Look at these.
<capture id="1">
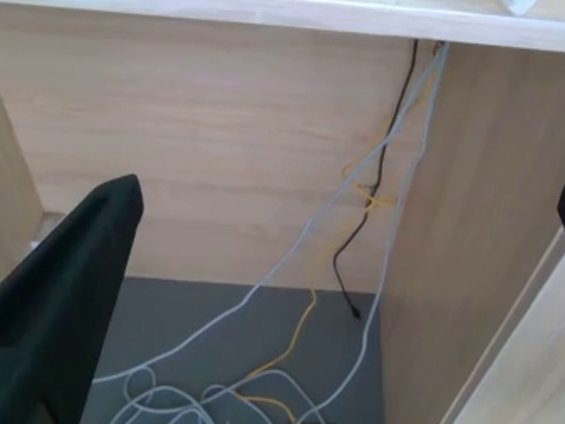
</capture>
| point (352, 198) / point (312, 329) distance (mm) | 335 |
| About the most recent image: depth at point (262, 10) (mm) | 330 |
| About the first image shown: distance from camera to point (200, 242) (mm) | 1248 |
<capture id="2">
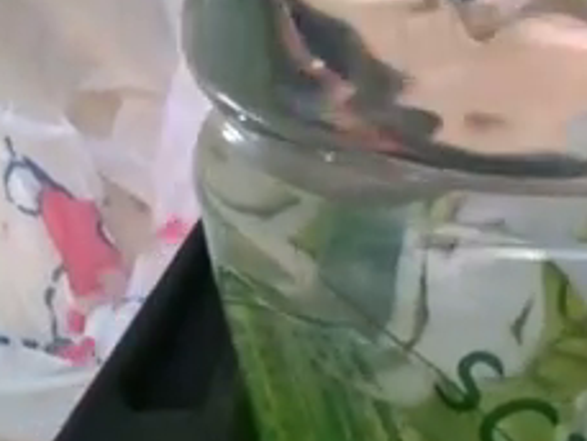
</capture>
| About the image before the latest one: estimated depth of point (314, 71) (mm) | 926 |
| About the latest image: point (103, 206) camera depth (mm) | 367 |
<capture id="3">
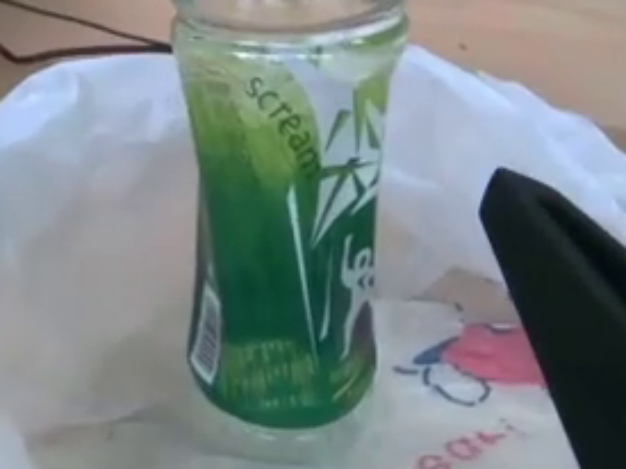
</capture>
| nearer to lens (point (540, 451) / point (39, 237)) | point (39, 237) |
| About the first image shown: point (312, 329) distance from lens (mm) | 1267 |
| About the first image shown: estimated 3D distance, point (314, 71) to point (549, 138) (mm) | 486 |
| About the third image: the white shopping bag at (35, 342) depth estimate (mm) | 261 |
